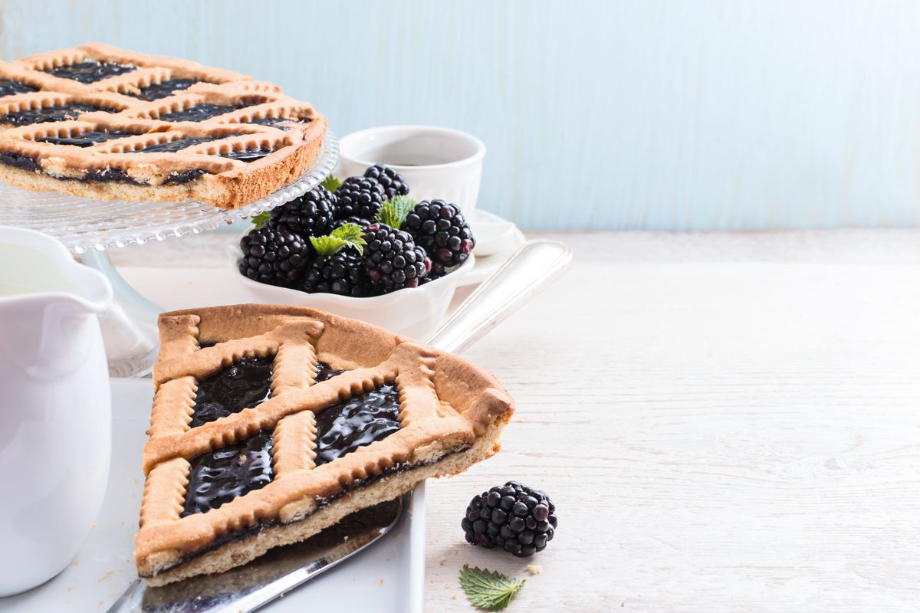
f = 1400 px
The range from the camera to the blackberry near (510, 519) is 18 in.
The range from the camera to the white ceramic cup near (418, 159) is 26 in.
The range from the camera to the green leaf sprig near (340, 240) is 22 in.
The range from the camera to the white ramekin bowl near (372, 309) is 21 in.
